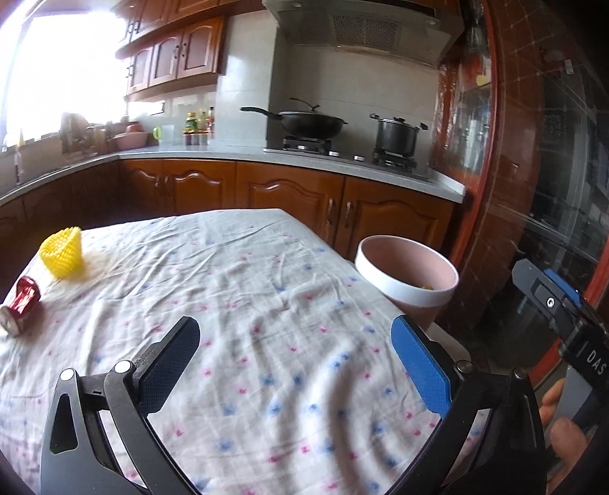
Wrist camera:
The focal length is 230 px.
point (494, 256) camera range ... 51cm
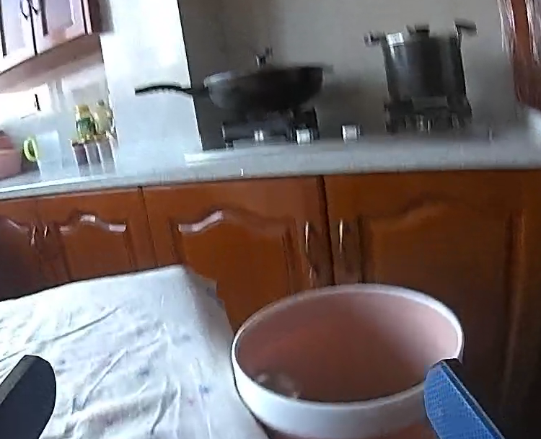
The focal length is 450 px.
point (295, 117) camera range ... 112cm
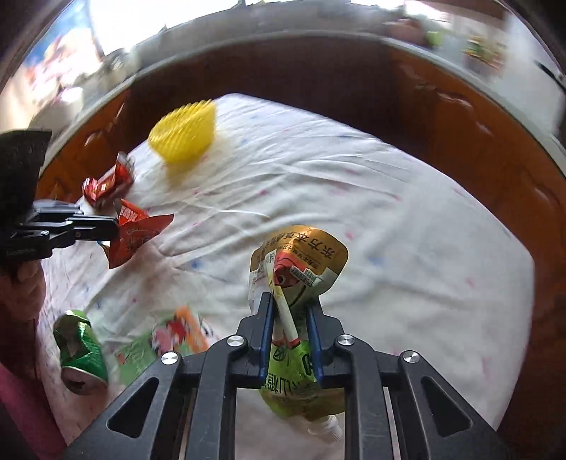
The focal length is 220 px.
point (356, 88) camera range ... 97cm
